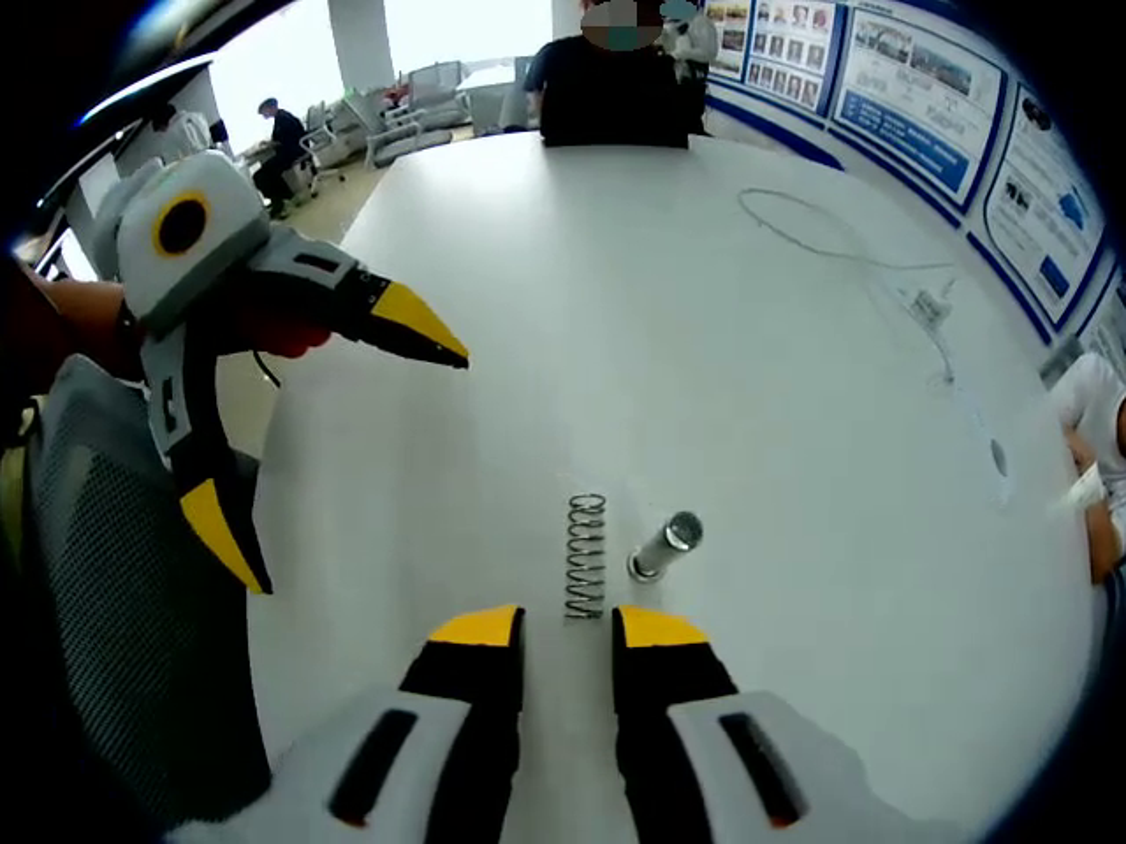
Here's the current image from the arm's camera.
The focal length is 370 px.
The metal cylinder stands 5.8 centimetres high.
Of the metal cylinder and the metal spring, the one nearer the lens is the metal cylinder.
